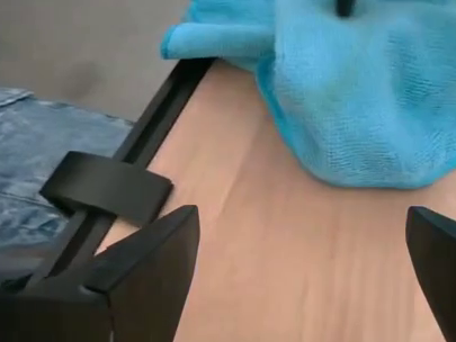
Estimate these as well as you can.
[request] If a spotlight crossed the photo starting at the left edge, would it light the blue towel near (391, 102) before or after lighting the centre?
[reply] after
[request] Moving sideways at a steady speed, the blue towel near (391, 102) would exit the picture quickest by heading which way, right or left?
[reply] right
